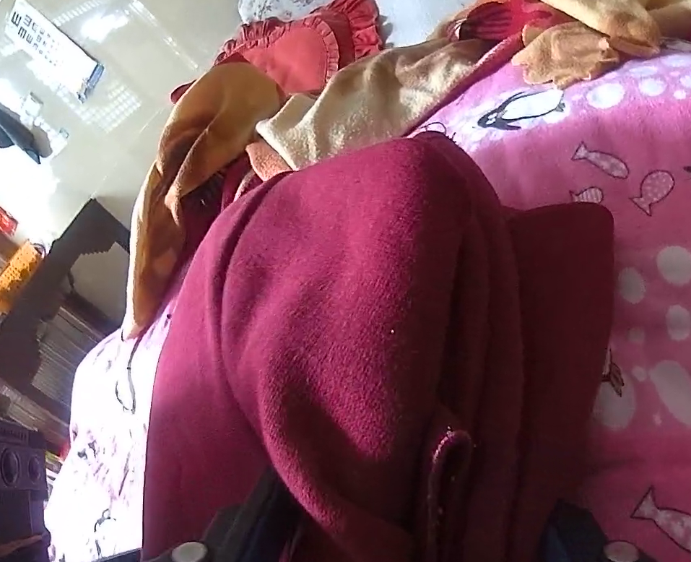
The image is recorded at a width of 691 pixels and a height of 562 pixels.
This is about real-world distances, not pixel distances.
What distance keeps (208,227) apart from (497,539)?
1.180ft

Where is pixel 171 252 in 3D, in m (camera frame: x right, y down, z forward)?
(-0.157, -0.030, 0.382)

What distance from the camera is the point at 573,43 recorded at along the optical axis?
212 millimetres

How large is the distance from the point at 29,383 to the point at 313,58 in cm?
136.6

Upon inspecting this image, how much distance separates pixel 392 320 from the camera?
0.09 m

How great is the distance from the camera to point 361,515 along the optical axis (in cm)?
8.4

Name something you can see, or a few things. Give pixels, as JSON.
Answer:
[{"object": "garment", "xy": [363, 346]}]

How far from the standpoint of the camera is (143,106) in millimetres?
1332

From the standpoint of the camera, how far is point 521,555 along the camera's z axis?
0.272ft

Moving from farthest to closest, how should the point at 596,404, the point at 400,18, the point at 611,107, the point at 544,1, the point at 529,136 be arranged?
the point at 400,18
the point at 544,1
the point at 529,136
the point at 611,107
the point at 596,404

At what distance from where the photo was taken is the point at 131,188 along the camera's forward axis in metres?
1.61

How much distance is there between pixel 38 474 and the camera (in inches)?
7.54

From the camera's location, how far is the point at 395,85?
0.30m

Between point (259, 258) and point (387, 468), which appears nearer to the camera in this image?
point (387, 468)

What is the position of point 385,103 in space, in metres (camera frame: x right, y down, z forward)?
(0.025, -0.126, 0.295)

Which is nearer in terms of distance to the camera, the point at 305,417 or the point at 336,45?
the point at 305,417

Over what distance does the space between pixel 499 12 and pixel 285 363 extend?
13.00 inches

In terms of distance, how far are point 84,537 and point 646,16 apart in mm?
605
